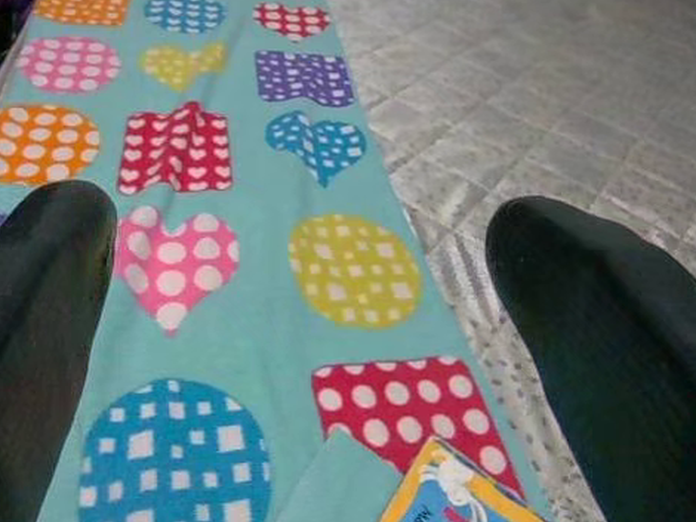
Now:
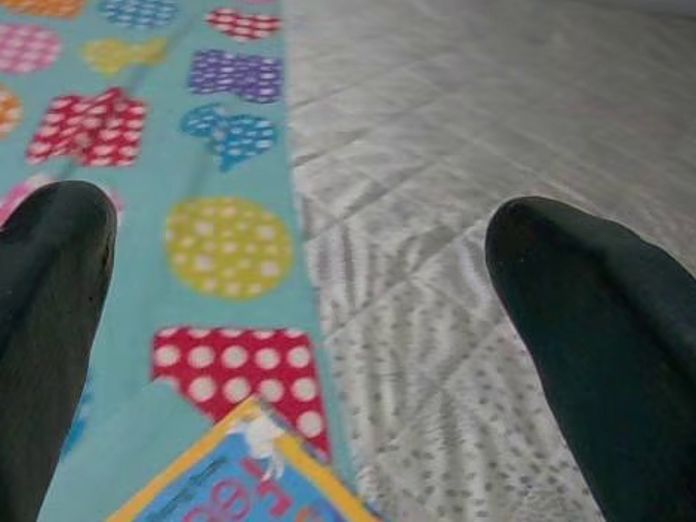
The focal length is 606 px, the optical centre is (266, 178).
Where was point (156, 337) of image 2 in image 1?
[313, 381]
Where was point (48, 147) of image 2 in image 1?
[137, 173]
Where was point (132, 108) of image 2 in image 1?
[212, 123]
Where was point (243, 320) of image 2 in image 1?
[393, 351]
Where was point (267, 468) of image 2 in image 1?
[471, 515]
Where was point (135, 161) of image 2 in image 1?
[233, 183]
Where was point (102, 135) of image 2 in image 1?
[191, 155]
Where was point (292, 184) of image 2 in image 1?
[395, 193]
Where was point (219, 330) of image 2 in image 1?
[373, 365]
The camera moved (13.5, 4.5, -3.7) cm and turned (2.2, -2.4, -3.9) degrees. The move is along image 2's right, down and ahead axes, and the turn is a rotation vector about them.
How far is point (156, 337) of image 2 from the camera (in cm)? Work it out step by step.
Match in image 1: (313, 381)
Lens distortion: small
Corrected for the turn = (313, 381) rotated by (-2.2, 2.4, 3.9) degrees = (324, 412)
Disparity in x = 324 - 156 = 168 px
Pixels from centre = 324 - 266 = 58 px
Depth = (focal length * move right - pixels from centre * move ahead) / disparity = (606 * 13.5 - 58 * (-3.7)) / 168 = (8181 - (-214.6)) / 168 = 8395.6 / 168 = 50.0 cm
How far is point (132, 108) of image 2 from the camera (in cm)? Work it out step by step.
Match in image 1: (212, 123)
Lens distortion: small
Corrected for the turn = (212, 123) rotated by (-2.2, 2.4, 3.9) degrees = (241, 144)
Disparity in x = 241 - 132 = 109 px
Pixels from centre = 241 - 266 = -25 px
Depth = (focal length * move right - pixels from centre * move ahead) / disparity = (606 * 13.5 - (-25) * (-3.7)) / 109 = (8181 - 92.5) / 109 = 8088.5 / 109 = 74.2 cm
